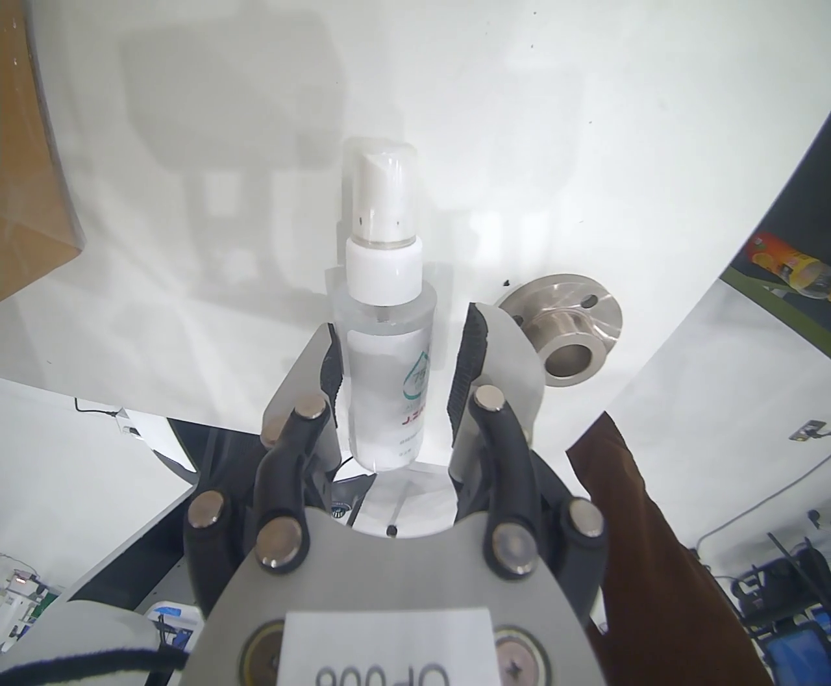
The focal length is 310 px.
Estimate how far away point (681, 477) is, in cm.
124.0
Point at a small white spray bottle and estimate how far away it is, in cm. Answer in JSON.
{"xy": [373, 365], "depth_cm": 11.2}
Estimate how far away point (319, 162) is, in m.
0.109
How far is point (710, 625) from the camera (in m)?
0.354
